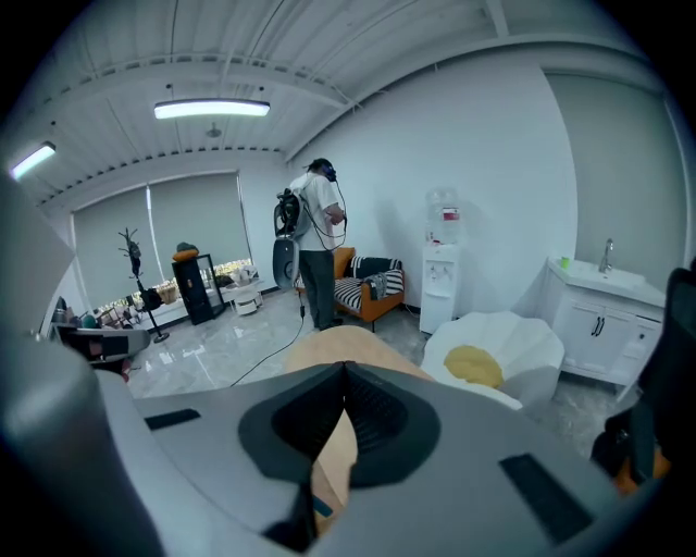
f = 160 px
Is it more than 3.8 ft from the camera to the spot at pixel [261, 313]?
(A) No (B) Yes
(B)
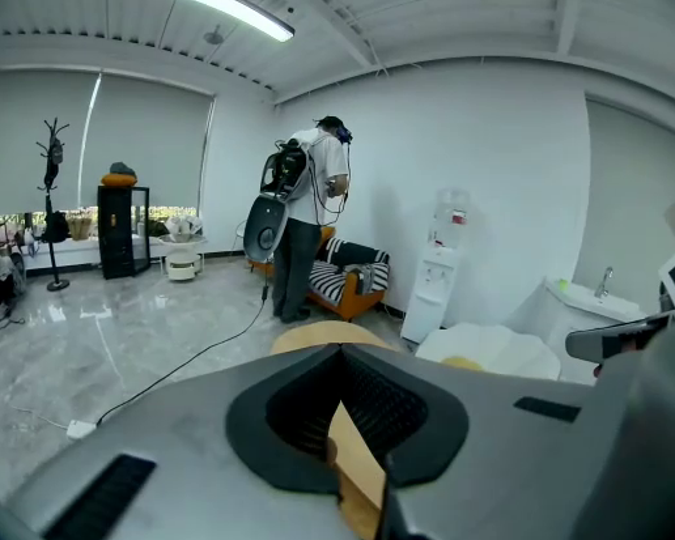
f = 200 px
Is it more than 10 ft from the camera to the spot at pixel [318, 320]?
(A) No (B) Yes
(A)
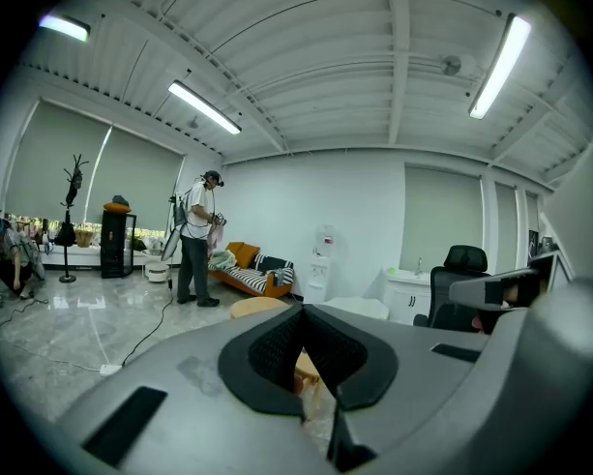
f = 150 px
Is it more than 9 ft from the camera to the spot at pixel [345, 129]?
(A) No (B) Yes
(A)
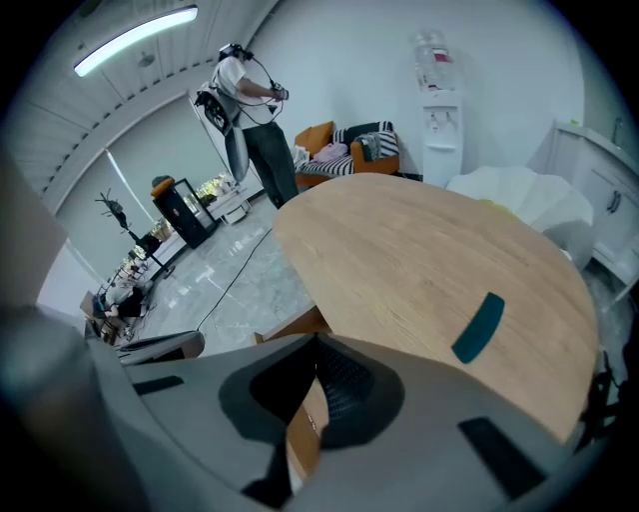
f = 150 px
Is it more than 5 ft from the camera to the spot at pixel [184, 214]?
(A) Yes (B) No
(A)
